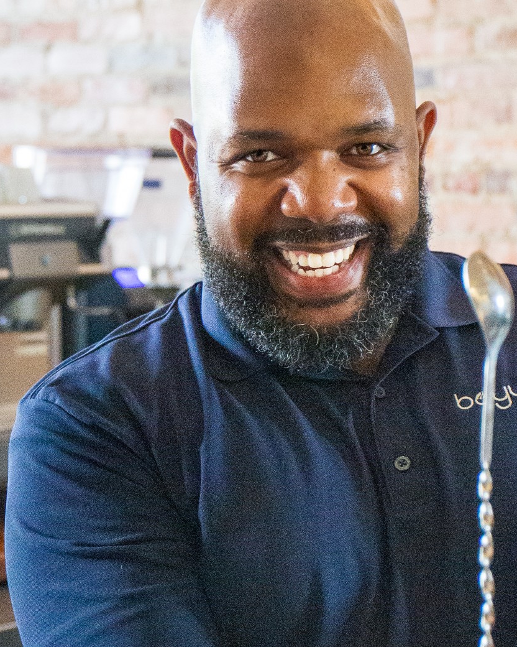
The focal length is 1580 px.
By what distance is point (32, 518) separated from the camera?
130 cm

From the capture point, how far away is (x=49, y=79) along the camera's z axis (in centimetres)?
359

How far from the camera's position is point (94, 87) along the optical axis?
352 cm

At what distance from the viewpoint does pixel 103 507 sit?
128 centimetres

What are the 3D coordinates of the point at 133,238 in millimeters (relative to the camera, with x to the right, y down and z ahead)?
(-261, -178, 3359)

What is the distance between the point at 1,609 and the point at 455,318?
43.8 inches

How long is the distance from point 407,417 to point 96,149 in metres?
2.20

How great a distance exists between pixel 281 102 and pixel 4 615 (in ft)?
3.90

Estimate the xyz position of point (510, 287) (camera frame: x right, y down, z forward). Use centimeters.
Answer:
(20, -3, 124)

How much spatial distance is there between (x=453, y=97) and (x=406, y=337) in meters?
1.64

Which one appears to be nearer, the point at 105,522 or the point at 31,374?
the point at 105,522

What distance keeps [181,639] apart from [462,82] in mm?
1947

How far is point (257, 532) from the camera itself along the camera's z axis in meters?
1.30

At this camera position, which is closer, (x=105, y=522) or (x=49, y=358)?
(x=105, y=522)

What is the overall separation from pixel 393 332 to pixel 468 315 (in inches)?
3.0

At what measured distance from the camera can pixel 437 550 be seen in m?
1.31

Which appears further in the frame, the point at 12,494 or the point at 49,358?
the point at 49,358

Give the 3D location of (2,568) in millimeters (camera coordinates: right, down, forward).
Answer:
(-396, 380, 2462)

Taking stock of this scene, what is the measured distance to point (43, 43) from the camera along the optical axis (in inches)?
141

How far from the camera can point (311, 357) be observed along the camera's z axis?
1373 millimetres

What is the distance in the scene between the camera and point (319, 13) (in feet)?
4.43
